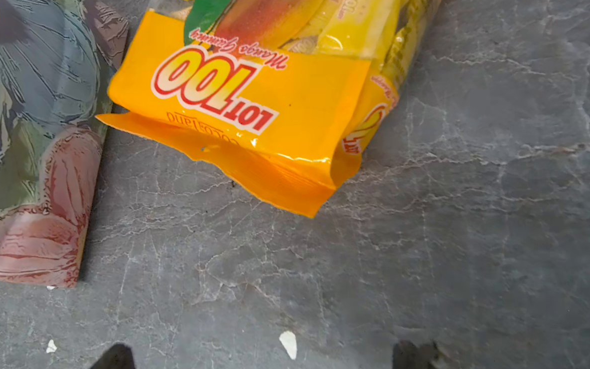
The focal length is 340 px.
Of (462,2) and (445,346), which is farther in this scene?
(462,2)

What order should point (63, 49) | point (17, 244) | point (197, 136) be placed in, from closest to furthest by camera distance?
point (197, 136) < point (17, 244) < point (63, 49)

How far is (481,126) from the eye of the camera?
0.172 m

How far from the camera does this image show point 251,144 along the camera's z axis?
5.45 inches

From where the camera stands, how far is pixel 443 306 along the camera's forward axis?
0.525 ft

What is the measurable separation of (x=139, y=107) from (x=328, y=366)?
0.493ft

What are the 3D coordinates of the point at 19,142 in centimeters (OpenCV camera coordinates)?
(-15.6, -2.2, 17.4)

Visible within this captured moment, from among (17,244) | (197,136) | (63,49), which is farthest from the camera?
(63,49)

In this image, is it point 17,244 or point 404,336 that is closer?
point 404,336

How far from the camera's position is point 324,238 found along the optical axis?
0.183m

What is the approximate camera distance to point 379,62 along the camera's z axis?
0.136 m

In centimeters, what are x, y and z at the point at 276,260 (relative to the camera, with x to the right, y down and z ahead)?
(-1.1, 3.9, 18.9)

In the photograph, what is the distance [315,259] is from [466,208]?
0.243 ft

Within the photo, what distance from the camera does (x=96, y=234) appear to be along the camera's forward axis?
0.237m

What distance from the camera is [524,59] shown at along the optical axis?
6.80 inches

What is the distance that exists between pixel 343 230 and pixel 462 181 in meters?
0.059

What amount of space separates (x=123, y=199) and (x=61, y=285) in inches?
2.58

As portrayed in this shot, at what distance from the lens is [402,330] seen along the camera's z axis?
0.163 m

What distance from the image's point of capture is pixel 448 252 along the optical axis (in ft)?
0.539

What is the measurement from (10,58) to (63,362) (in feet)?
0.613

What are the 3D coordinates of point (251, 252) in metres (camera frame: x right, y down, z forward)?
(-0.025, 0.036, 0.195)

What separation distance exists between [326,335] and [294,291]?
0.025 meters

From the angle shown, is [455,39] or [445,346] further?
[455,39]
